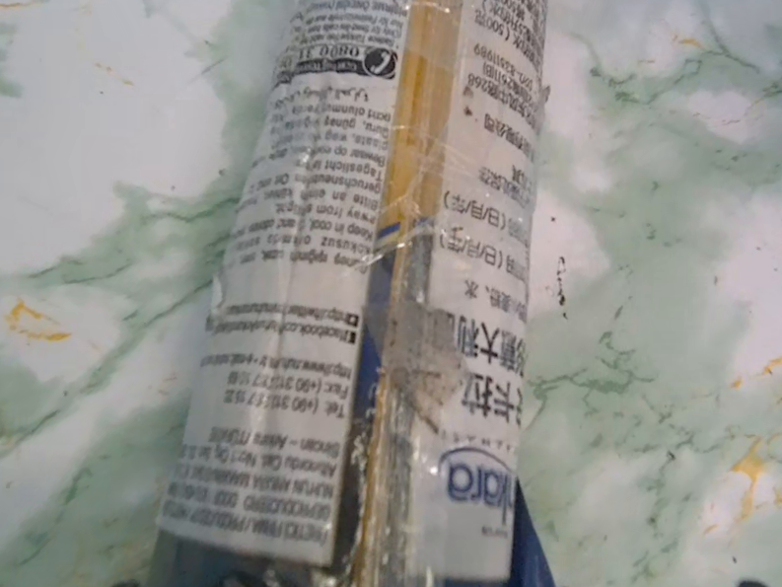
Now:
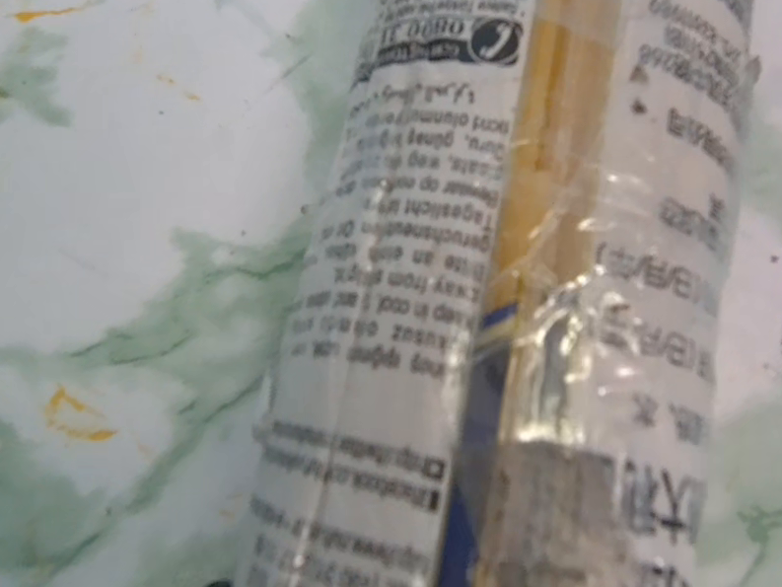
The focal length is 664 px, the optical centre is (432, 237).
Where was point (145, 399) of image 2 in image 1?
[94, 309]
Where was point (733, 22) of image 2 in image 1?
[526, 62]
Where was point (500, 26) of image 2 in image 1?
[383, 53]
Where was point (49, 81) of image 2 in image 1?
[1, 60]
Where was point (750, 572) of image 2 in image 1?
[536, 418]
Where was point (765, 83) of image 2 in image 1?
[551, 103]
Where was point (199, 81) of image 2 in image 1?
[134, 70]
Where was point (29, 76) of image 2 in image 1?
out of view
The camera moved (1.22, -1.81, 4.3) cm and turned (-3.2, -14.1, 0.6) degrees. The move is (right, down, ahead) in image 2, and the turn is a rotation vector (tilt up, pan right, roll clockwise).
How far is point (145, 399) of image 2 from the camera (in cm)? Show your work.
Same point in image 1: (94, 309)
Lens distortion: small, but non-square pixels can throw off triangulation
Depth by eye ≈ 10.7 cm
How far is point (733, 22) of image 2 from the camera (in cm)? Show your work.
Same point in image 1: (526, 62)
Lens distortion: small, but non-square pixels can throw off triangulation
Depth by eye ≈ 9.2 cm
